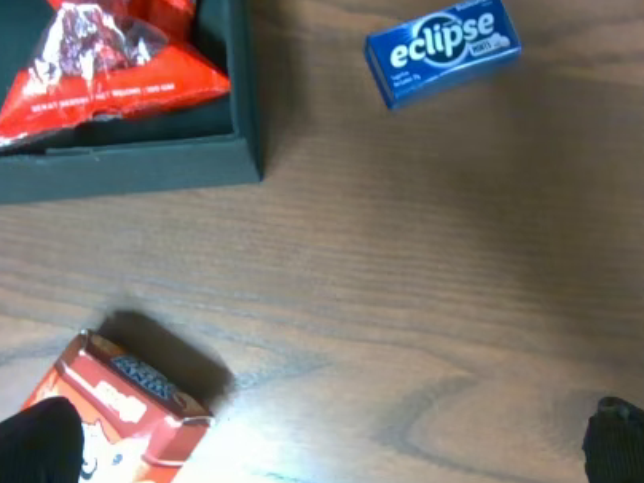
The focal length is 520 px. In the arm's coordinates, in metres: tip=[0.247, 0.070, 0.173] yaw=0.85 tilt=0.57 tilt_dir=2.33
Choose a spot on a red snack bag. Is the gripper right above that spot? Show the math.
Red snack bag: pixel (110, 70)
Going straight down, the gripper lands at: (313, 363)
Error right in the picture: about -0.094 m
Error up in the picture: about 0.133 m
Picture right, in the arm's axes = (cos(yaw), sin(yaw)) = (cos(0.85), sin(0.85)) = (0.660, 0.751)
Picture up, in the arm's axes = (-sin(yaw), cos(yaw)) = (-0.751, 0.660)
Move = error right * picture right + error up * picture up = -0.094 * (0.660, 0.751) + 0.133 * (-0.751, 0.660) = (-0.162, 0.017) m
New position = tip + move = (0.247, 0.070) + (-0.162, 0.017) = (0.085, 0.087) m
Length of the move = sqrt((-0.162)^2 + 0.017^2) = 0.163 m
Lined up (within 0.02 m)? 0.163 >= 0.02, so no
